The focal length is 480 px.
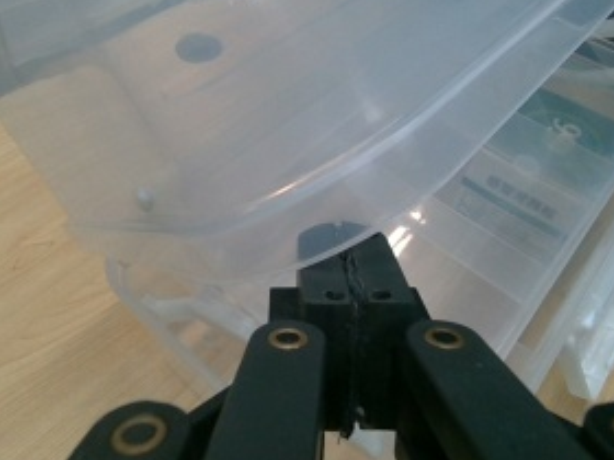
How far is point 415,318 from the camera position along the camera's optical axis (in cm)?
8.1

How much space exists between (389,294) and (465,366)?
21 millimetres

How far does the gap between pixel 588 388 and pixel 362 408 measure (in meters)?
0.20

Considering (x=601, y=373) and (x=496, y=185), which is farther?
(x=496, y=185)

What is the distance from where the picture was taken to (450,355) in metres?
0.07

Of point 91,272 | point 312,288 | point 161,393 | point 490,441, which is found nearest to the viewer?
point 490,441

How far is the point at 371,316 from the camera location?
3.21 inches

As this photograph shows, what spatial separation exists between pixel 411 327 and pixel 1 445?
28.1 centimetres

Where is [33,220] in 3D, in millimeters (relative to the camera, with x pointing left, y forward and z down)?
(204, 347, -7)

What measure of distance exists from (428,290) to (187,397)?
171mm

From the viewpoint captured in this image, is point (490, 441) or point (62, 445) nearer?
point (490, 441)

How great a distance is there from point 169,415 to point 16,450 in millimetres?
263

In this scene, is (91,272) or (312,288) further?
(91,272)

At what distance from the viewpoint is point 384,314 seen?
8.1 cm

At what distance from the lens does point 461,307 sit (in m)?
0.32

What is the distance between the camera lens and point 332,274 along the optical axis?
3.64 inches

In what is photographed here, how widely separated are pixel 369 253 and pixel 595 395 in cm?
20.8

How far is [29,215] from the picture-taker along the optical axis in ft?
1.15

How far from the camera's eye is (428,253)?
0.34m

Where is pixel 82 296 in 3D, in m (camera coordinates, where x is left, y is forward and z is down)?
(0.151, 0.313, 0.045)

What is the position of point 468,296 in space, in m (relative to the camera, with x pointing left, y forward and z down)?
(-0.108, 0.324, 0.045)

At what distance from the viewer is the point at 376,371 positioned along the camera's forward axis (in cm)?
8.2

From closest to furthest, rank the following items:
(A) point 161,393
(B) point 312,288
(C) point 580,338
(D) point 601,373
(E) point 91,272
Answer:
(B) point 312,288 < (C) point 580,338 < (D) point 601,373 < (A) point 161,393 < (E) point 91,272
